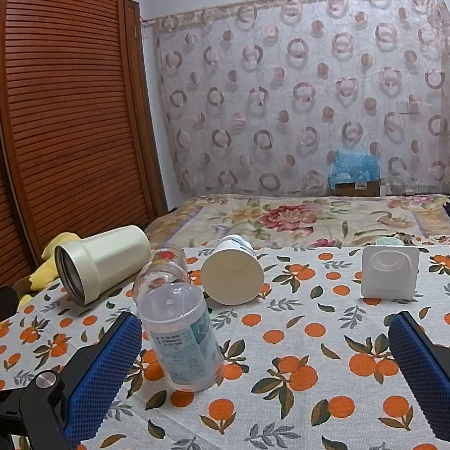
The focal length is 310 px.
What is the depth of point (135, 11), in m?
1.735
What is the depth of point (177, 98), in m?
2.164
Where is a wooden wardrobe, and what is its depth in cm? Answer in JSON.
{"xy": [12, 132], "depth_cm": 66.8}
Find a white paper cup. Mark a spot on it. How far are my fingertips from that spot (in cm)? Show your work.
Where the fingertips would meet: at (267, 315), depth ≈ 12.9 cm
White paper cup: at (232, 275), depth ≈ 33.7 cm
Forward = object depth - fingertip depth = 33.7 - 12.9 = 20.8 cm
Right of the fingertips ≈ -3.8 cm
Down from the fingertips ≈ 1.4 cm
Distance = sqrt(forward^2 + right^2 + down^2) = sqrt(20.8^2 + (-3.8)^2 + 1.4^2) = 21.2 cm
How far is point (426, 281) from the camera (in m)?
0.335
